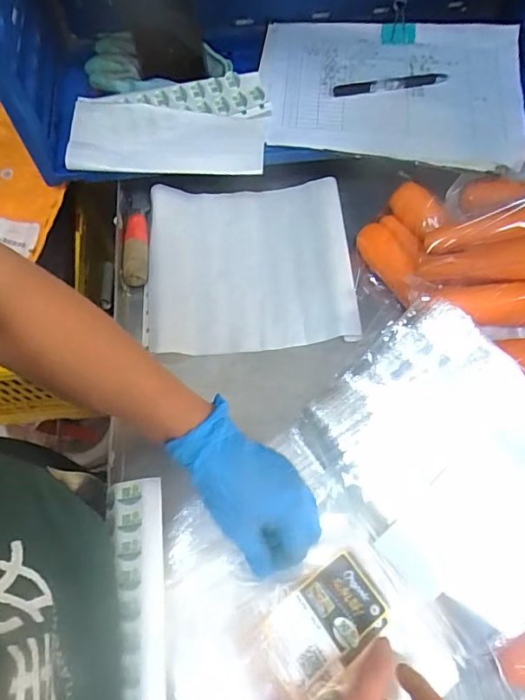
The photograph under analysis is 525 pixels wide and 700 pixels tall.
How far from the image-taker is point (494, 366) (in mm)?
431

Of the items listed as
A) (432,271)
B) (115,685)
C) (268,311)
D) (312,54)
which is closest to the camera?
(115,685)

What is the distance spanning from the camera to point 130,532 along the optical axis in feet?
1.29

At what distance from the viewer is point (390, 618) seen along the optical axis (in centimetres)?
41.5

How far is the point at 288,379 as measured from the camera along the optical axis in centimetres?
51.2

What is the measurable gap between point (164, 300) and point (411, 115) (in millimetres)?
357

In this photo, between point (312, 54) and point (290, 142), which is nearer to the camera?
point (290, 142)

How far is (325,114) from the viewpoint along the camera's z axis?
586 mm

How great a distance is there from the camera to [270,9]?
65.2 cm

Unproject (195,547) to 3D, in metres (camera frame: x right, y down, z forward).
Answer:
(-0.059, 0.173, 0.436)

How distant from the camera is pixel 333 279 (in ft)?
1.80

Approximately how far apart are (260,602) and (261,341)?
0.813 feet

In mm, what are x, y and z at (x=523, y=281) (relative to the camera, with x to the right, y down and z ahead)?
(249, -66, 472)

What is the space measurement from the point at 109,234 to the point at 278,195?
0.942 feet

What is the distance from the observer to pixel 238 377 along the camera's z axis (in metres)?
0.52

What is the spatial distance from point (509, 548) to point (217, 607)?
24.3 centimetres

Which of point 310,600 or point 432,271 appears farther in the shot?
point 432,271

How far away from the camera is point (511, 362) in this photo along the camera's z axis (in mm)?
428

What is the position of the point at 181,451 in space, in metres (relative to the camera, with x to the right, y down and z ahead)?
(-0.060, 0.075, 0.368)

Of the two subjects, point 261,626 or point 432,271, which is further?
point 432,271

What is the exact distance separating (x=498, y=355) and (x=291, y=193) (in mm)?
316

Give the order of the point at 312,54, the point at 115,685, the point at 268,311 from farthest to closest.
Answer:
the point at 312,54 > the point at 268,311 > the point at 115,685

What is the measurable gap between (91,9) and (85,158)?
24.1 centimetres
